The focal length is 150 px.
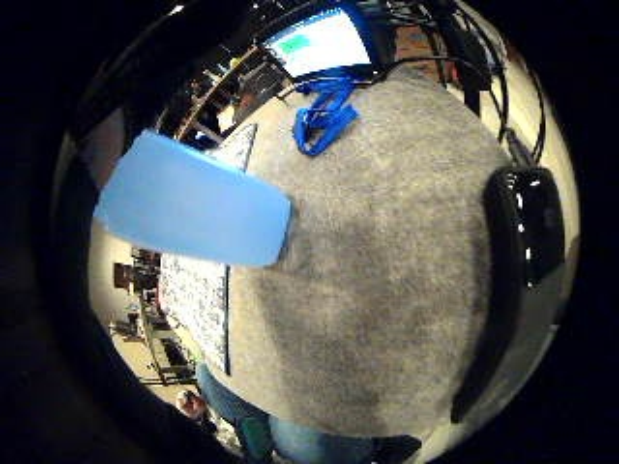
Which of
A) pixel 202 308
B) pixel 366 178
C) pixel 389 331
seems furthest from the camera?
pixel 202 308

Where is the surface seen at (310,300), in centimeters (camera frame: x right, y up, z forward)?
(-0.2, -5.1, 9.0)

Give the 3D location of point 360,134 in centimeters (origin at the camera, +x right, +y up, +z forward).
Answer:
(3.6, 6.8, 9.8)

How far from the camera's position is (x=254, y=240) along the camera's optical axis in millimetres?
83

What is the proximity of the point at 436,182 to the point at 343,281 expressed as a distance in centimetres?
7.9

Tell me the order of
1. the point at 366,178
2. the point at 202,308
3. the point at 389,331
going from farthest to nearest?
the point at 202,308
the point at 366,178
the point at 389,331

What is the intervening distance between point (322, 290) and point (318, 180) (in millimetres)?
78

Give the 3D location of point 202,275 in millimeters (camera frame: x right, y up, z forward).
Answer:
(-148, -69, 156)

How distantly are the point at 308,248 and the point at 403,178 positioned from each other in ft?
0.247

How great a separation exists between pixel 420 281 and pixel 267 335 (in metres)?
0.121

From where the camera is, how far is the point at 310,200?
107 mm

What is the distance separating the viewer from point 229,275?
0.458ft

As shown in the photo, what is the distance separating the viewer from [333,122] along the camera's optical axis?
3.94 inches

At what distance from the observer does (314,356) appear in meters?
0.078

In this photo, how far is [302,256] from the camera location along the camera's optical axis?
0.100 metres

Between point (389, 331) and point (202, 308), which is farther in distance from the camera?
point (202, 308)

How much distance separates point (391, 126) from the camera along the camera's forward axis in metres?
0.085

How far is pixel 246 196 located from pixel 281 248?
0.052 meters

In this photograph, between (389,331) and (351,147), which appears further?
(351,147)

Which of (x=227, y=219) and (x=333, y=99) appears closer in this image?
(x=227, y=219)

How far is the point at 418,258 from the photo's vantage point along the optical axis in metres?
0.064

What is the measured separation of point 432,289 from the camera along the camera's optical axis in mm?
57
